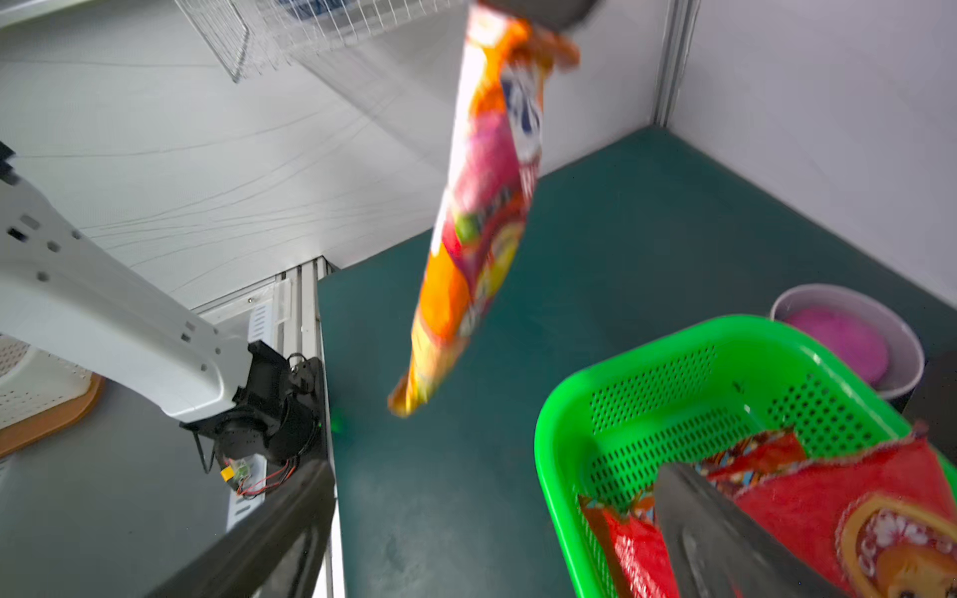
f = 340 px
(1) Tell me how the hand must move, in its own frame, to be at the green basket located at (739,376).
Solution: Move the gripper 26.0 centimeters to the right, 14.1 centimeters down and 21.5 centimeters forward.
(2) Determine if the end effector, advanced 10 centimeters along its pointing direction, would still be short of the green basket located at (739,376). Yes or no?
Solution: Yes
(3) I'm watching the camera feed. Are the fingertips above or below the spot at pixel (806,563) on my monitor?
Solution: In the picture, the fingertips are above the spot at pixel (806,563).
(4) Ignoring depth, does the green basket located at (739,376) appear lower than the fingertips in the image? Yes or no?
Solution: No.
